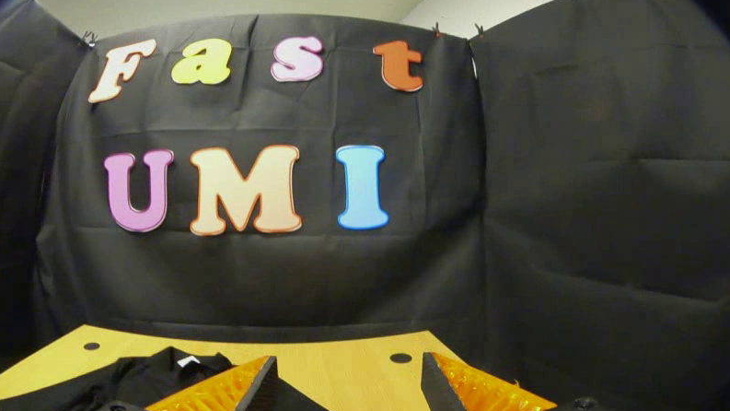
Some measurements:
A string stretched from point column 277, row 58 to point column 328, row 208 would measure 678 mm.
In camera coordinates, point column 546, row 138 has a depth of 844 mm.
The distance between the lens and point column 488, row 58 is 1077 mm.
The depth of point column 328, row 208 is 953 mm.
For point column 489, row 129 versus point column 170, row 325, the deeper object is point column 489, row 129.
The Euclidean distance from point column 170, row 325 to point column 546, row 138 measures 1425 mm.
The straight-line distance between point column 489, row 129 and point column 488, row 58 is 380 mm.
From where the picture was taken, point column 277, row 58 is about 989 mm away.
